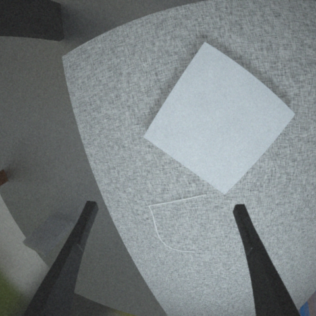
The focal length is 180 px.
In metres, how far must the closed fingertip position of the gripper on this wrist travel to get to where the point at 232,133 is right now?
0.275

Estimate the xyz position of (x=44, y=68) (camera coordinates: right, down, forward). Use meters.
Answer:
(-1.098, -0.855, 1.298)

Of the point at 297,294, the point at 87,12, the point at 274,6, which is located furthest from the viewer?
the point at 87,12

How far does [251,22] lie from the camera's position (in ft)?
0.867

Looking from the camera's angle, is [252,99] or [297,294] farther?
[297,294]

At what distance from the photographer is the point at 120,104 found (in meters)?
0.432

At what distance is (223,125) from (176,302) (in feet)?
3.330

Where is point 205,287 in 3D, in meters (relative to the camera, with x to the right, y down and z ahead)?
(0.212, 0.606, 0.645)

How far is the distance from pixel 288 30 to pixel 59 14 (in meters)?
1.709

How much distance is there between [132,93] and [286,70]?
368 mm

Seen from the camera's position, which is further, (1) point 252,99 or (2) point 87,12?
(2) point 87,12

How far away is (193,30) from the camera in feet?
1.024

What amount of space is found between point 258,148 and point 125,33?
0.413 m

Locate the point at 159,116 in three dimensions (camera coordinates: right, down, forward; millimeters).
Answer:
(3, -89, 377)

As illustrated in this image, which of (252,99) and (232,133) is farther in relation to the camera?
(232,133)

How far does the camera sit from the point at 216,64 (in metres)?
0.300

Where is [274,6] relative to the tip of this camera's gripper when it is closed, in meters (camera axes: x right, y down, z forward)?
(0.249, -0.380, 0.096)

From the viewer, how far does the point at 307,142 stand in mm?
319

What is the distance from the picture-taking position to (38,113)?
4.985ft

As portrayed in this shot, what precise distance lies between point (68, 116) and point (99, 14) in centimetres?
90.2

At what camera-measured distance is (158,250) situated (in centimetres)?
60.7

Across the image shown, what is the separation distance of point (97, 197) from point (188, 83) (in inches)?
62.95

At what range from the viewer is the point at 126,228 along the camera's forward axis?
1.990 feet

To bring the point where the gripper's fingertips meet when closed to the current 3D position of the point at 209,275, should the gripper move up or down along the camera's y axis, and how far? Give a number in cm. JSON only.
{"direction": "down", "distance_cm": 44.8}

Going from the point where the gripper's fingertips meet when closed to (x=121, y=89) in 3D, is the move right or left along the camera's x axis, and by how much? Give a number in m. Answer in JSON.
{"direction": "left", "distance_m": 0.098}

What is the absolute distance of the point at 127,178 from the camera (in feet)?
1.680

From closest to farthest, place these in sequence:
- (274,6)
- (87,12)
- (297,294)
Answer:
(274,6)
(297,294)
(87,12)
